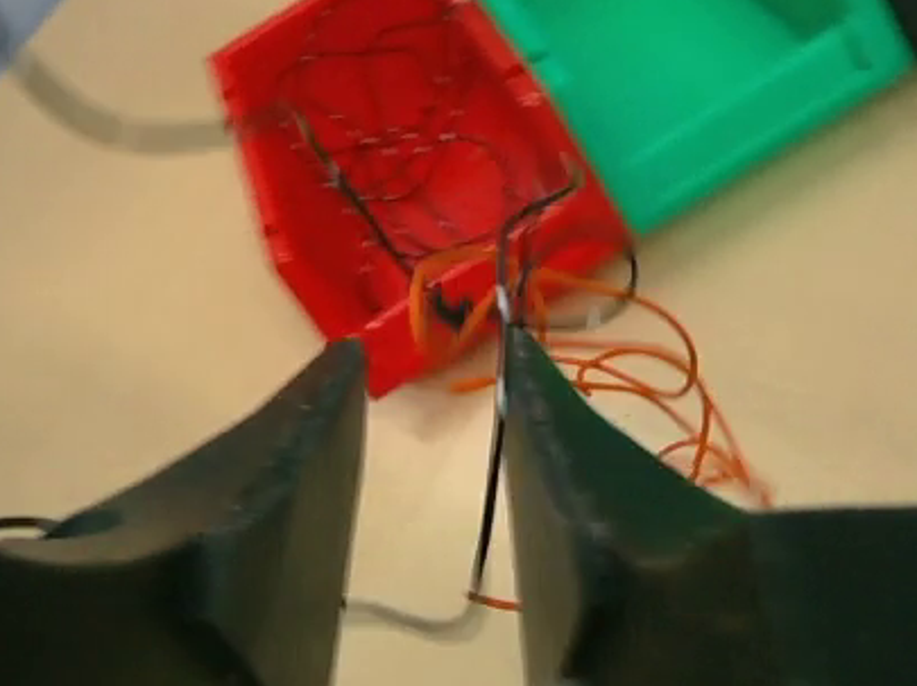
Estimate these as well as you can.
Q1. Sideways direction to move the gripper toward the plain green bin at pixel <698, 12>?
A1. right

Q2. Would the gripper's fingertips be past the plain green bin at pixel <698, 12> after a 0.7 metres push forward? Reply YES or NO.
A2. YES

